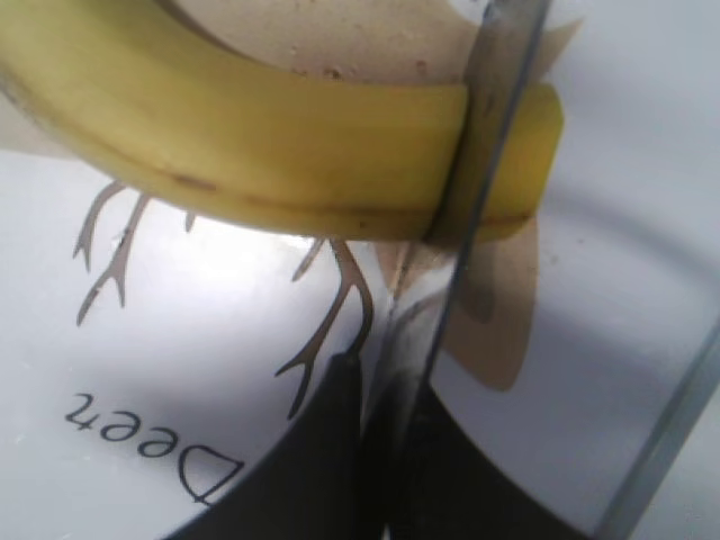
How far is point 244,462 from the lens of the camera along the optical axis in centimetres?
13.5

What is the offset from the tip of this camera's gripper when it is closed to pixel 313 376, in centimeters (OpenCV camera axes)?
(-1.4, -0.3, 1.2)

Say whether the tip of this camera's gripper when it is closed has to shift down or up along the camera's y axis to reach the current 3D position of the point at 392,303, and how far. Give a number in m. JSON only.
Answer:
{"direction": "up", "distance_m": 0.021}

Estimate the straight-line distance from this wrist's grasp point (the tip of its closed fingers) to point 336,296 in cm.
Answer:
2.6

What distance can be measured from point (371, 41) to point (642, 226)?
0.076 m

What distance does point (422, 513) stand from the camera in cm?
6.5

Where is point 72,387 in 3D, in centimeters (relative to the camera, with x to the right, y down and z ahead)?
(-6.8, 3.2, 13.1)

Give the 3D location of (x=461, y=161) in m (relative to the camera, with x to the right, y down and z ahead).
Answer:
(0.017, -0.016, 0.098)

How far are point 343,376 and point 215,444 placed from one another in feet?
0.158

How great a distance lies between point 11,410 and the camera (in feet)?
0.430

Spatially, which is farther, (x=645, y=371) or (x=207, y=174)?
(x=645, y=371)

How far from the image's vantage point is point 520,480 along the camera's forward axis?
0.456 feet

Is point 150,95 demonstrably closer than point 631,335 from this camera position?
Yes

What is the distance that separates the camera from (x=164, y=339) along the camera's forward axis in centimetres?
13.0

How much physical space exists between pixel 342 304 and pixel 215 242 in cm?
3.3

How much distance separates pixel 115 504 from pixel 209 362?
1.68 inches

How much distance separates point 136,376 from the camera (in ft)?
0.429

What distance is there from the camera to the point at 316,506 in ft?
0.218

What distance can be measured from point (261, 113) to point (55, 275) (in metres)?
0.069

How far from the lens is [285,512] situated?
0.065 metres

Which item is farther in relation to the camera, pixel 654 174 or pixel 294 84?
pixel 654 174

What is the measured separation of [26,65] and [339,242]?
6.8 centimetres

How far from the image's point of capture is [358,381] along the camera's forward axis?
0.105m

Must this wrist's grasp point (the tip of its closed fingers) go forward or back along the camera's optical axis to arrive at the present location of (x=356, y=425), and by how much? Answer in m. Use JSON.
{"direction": "back", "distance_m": 0.028}

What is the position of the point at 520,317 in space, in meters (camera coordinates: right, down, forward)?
(0.038, 0.015, 0.133)
